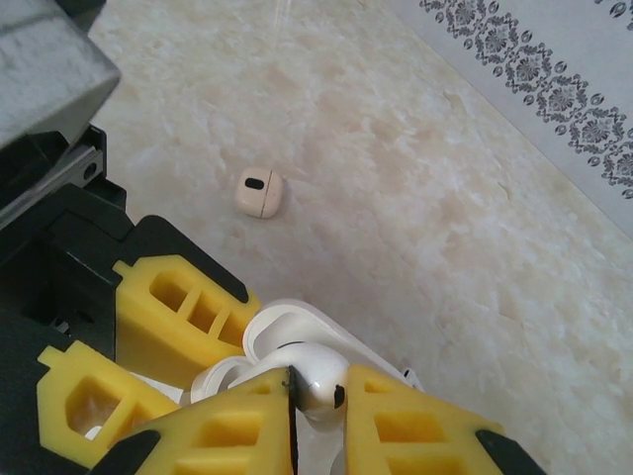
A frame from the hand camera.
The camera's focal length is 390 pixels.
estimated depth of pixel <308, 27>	55.2cm.
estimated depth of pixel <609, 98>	47.2cm.
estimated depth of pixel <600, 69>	46.4cm.
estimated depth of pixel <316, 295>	37.6cm.
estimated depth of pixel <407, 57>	57.9cm.
